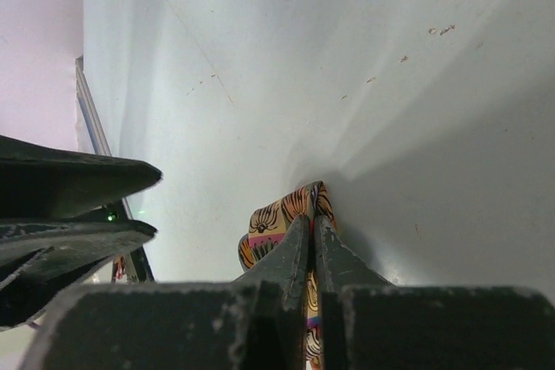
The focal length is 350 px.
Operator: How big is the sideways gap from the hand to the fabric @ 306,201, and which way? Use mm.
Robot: Left: 2 mm
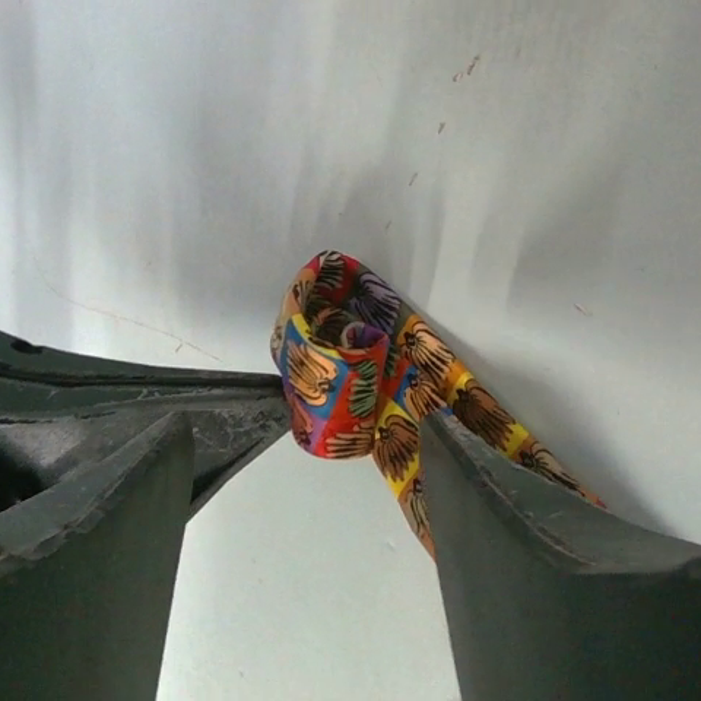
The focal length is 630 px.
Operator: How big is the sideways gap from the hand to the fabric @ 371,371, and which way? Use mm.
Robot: Right: 18 mm
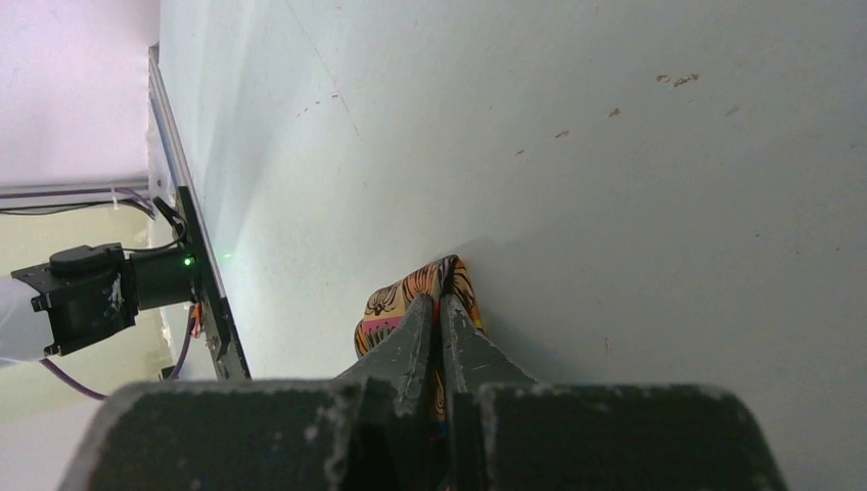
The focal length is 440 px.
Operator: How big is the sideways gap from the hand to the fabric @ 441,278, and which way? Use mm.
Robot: Right: 2 mm
